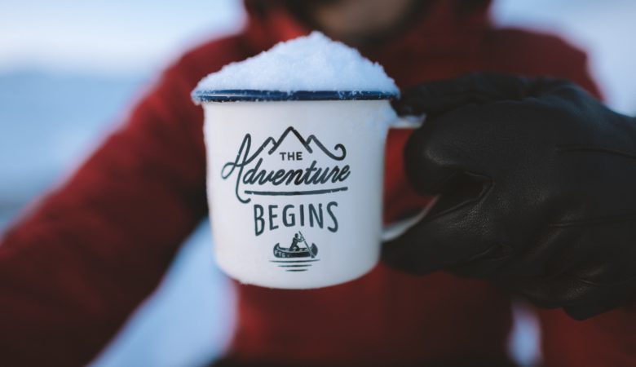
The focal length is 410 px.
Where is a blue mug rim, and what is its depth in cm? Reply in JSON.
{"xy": [288, 95], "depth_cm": 15.7}
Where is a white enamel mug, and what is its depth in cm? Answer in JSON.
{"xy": [297, 184], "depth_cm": 16.9}
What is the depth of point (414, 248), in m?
0.197
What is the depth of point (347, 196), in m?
0.178
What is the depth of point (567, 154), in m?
0.166
